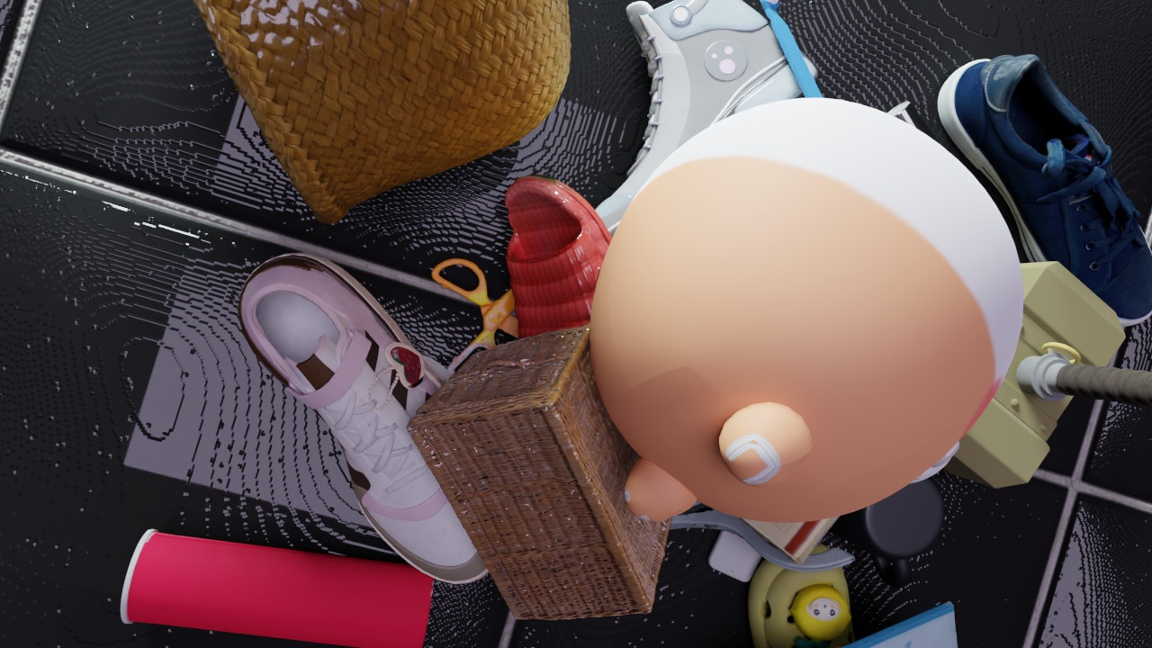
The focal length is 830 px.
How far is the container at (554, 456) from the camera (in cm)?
60.5
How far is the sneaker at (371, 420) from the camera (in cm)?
60.2
